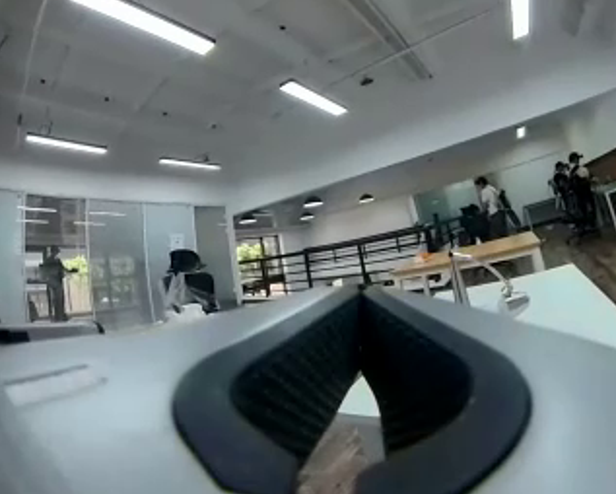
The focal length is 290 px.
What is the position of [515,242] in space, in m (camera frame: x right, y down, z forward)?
(1.608, 0.062, 2.001)

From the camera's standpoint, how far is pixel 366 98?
4.527 m

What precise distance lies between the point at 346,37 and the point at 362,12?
656 millimetres

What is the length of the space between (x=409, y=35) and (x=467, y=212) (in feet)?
9.300

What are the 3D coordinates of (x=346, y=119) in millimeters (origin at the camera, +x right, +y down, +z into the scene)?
(661, -2257, 4874)

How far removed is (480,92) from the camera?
3377mm

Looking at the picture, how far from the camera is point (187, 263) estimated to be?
243.9 centimetres

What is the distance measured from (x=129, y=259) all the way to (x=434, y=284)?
535.2cm

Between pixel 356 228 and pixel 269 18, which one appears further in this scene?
pixel 356 228

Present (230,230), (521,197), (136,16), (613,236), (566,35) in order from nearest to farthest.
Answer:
(136,16)
(566,35)
(613,236)
(521,197)
(230,230)

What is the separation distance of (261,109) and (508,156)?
491.3 cm

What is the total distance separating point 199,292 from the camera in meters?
2.430

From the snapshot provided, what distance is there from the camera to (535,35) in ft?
8.480

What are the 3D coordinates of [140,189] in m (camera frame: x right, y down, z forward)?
(-3.320, -0.935, 5.536)

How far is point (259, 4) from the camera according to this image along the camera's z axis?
2.396m

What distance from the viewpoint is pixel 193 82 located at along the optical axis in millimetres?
3857

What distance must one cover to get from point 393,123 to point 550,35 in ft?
9.469

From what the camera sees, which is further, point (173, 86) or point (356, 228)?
point (356, 228)

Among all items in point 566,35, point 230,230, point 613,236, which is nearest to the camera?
point 566,35

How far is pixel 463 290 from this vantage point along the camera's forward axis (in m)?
0.627

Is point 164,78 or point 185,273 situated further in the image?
point 164,78

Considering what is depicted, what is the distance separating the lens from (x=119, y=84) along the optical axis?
3.675 m

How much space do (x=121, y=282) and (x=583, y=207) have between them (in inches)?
320.12
